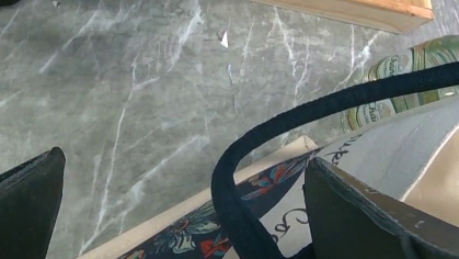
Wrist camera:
Prompt: How far would my fingertips travel in a straight line to get to the beverage bottle at (452, 48)? In millimetres, please. Digits only.
Response: 430

